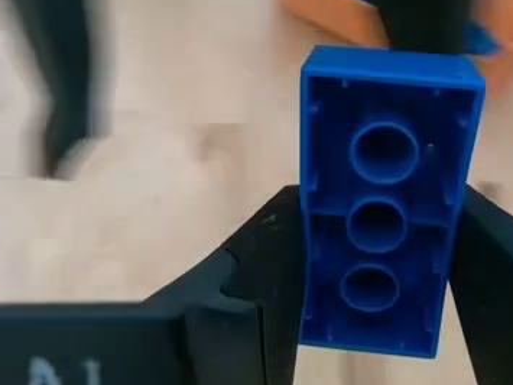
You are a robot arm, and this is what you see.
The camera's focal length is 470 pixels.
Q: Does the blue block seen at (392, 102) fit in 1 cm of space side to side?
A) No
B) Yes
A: A
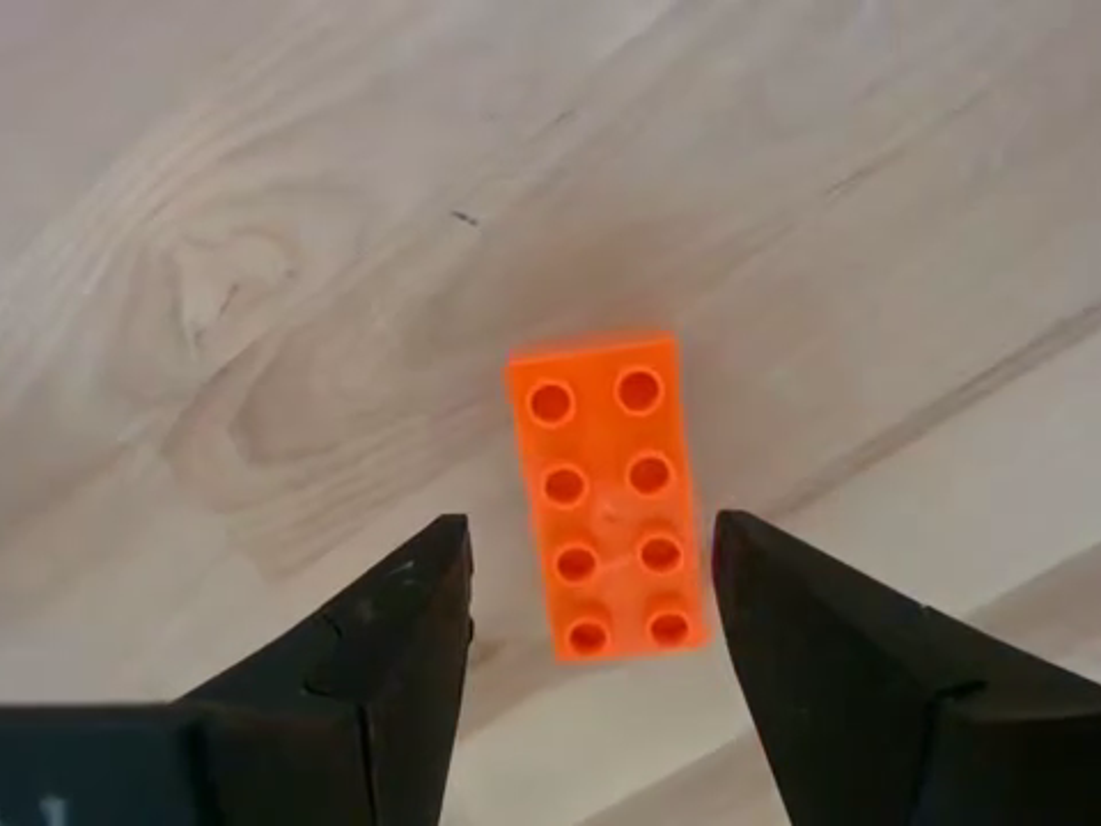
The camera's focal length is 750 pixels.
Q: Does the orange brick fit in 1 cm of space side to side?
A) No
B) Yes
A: A
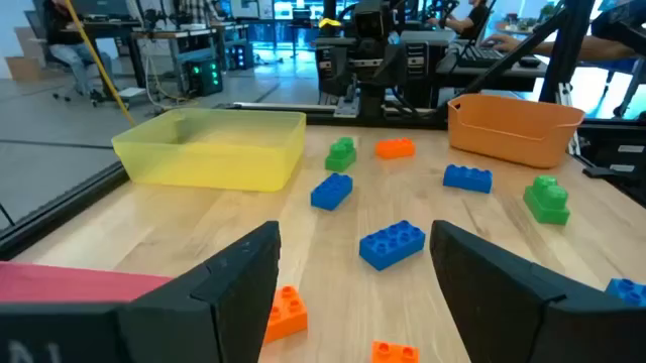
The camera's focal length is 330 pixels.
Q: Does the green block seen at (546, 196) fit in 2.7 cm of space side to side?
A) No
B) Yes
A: A
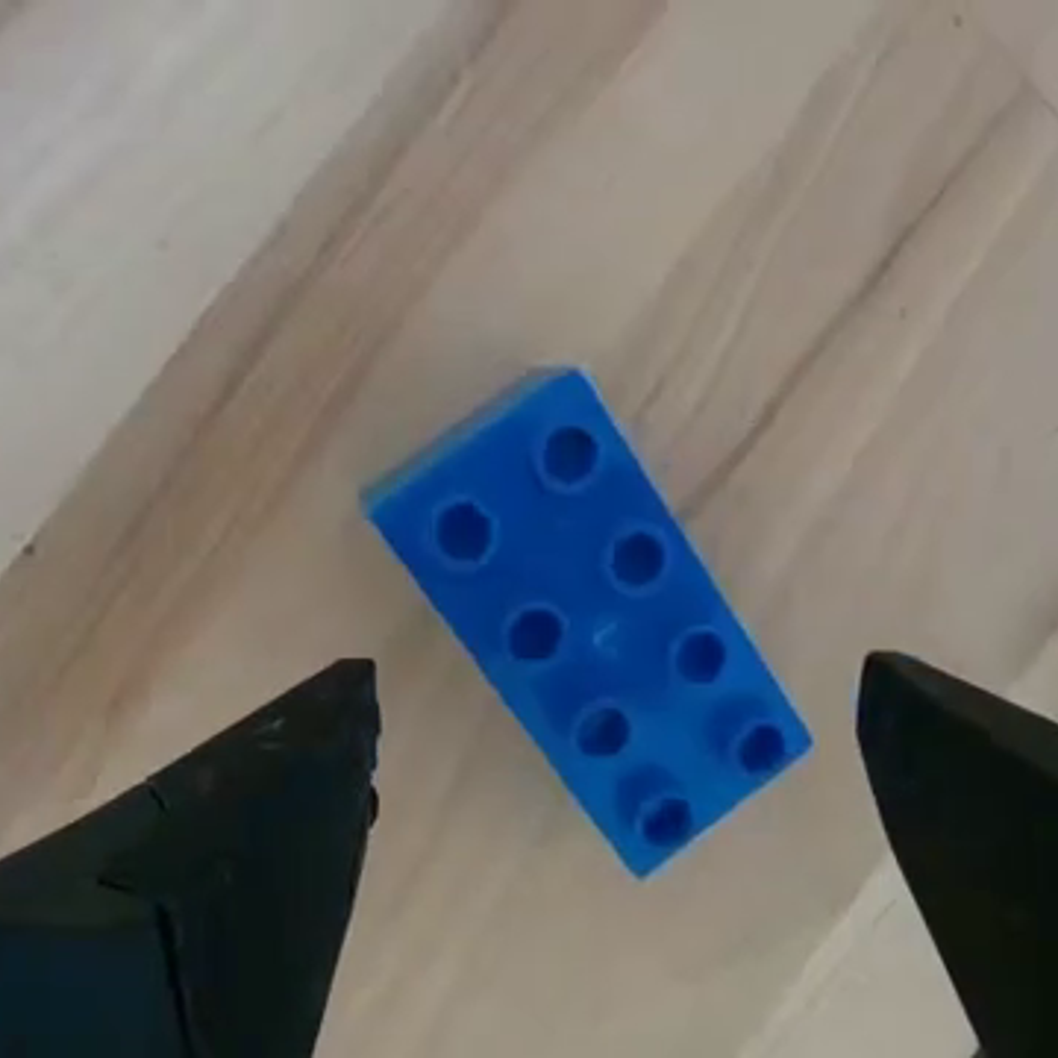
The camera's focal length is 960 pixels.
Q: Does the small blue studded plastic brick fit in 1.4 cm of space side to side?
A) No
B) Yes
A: A
